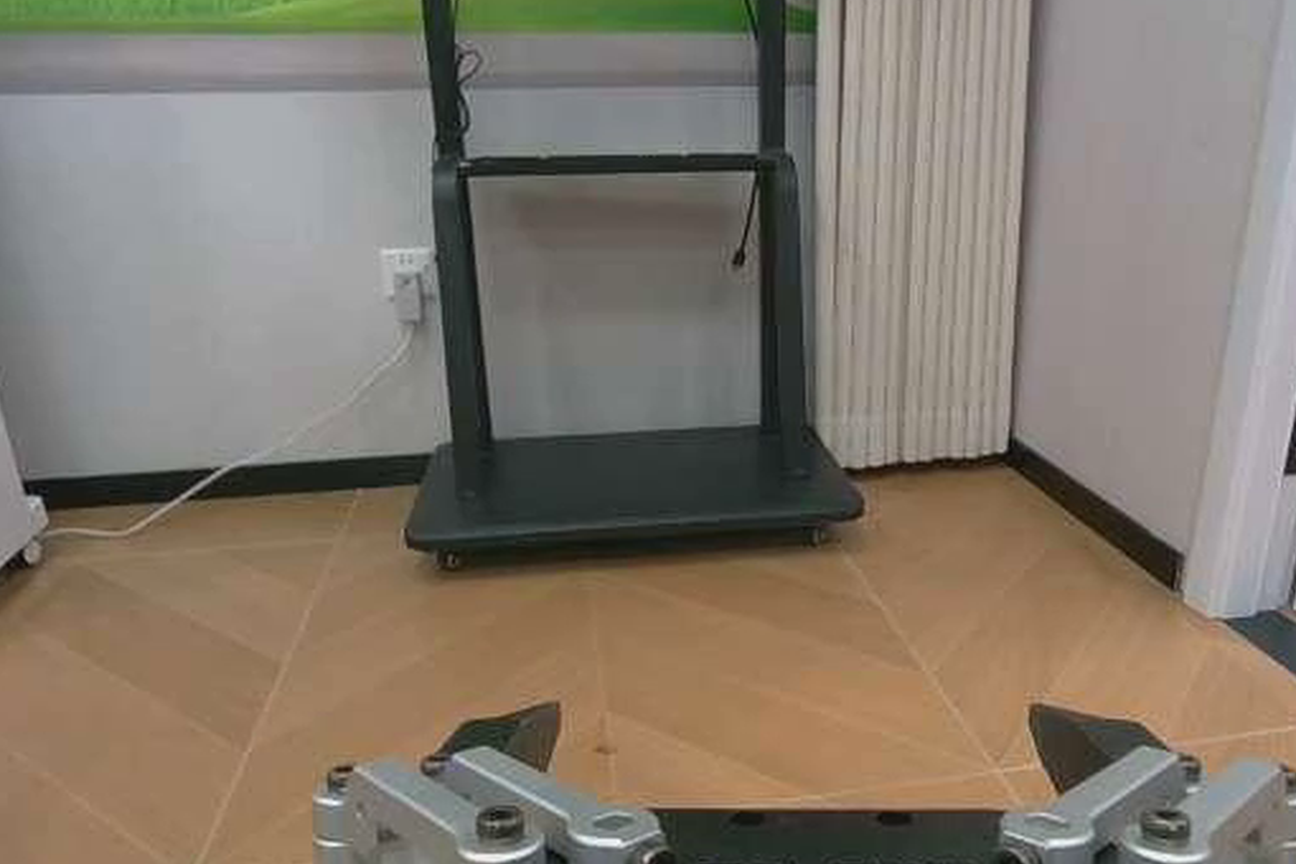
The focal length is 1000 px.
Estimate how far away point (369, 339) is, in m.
1.772
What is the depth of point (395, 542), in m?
1.628
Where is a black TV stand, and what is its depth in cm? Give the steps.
Location: (496, 494)
Opposite edges: (435, 222), (799, 222)
Size in pixels = 799 - 435 = 364 px
Actual size ~ 55.5 cm
Depth = focal length * actual size / size in pixels = 1000 * 55.5 / 364 = 152.5 cm
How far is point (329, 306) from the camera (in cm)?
173.6
